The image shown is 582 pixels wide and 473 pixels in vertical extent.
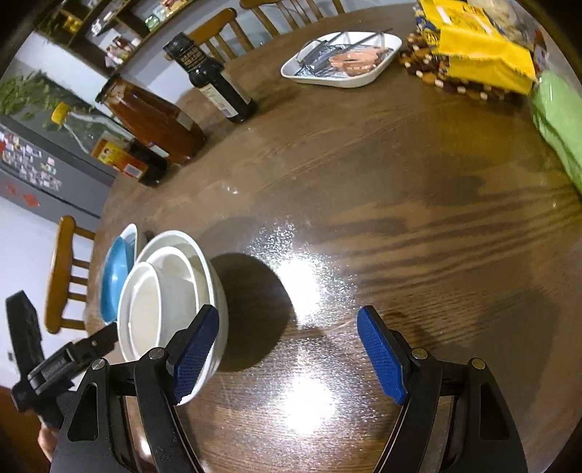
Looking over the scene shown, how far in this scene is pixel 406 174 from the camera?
0.491ft

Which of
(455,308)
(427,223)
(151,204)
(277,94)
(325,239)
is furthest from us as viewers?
(151,204)

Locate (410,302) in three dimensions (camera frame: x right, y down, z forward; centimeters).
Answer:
(7.8, 3.4, 12.6)

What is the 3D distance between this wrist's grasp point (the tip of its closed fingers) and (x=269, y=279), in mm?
53

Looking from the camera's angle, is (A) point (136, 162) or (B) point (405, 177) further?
(A) point (136, 162)

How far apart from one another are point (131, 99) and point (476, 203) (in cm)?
37.8

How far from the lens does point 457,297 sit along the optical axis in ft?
0.37

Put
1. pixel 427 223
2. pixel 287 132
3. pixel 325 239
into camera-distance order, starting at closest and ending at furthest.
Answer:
pixel 427 223
pixel 325 239
pixel 287 132

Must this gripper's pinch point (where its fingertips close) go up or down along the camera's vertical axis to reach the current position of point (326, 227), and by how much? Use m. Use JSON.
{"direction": "up", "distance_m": 0.053}

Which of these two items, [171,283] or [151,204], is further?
[151,204]

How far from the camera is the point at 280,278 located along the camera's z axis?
174 millimetres

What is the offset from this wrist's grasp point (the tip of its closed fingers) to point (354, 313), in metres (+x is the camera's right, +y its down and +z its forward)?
(0.042, 0.007, 0.012)

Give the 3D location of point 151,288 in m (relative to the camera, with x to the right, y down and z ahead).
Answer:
(-0.109, 0.031, 0.153)

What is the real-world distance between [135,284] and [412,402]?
204 millimetres

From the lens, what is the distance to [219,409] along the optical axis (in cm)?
16.2

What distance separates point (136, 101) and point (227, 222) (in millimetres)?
212

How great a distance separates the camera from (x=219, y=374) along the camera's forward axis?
17.3cm

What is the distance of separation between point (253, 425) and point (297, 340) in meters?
0.09

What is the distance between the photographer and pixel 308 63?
0.747 feet

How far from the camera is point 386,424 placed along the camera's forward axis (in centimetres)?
10.5

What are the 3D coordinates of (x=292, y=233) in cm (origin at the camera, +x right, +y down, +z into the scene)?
(0.2, -1.2, 18.0)

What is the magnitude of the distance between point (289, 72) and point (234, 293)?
0.962ft

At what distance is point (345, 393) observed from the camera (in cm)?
12.6

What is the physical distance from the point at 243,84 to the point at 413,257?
1.260 feet

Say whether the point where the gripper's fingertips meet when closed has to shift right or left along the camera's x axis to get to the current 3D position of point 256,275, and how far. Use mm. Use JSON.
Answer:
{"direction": "left", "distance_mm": 28}

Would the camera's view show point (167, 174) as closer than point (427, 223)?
No

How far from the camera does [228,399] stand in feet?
0.53
